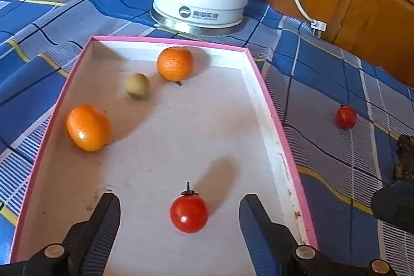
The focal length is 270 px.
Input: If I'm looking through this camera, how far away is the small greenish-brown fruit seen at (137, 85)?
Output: 10.1 inches
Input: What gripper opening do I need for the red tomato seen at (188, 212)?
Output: 1.0 inches
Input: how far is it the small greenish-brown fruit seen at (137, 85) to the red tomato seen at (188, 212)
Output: 5.5 inches
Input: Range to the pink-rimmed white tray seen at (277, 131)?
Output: 8.7 inches
